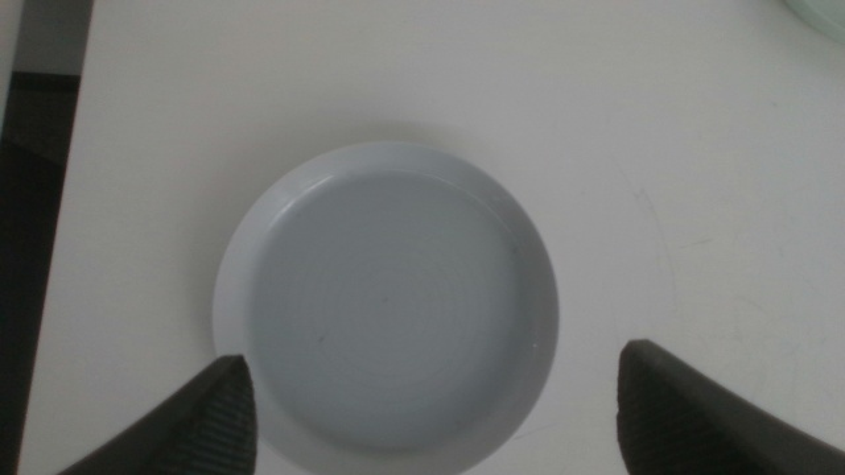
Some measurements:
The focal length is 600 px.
1. fingertips to the grey bowl near (x=387, y=306), forward component along the gripper's pointing direction only, in inches? No need to be exact. Number only.
8
2. how much left or right till im lined up with the grey bowl near (x=387, y=306)
Answer in inches. No need to be exact.
1 to the left
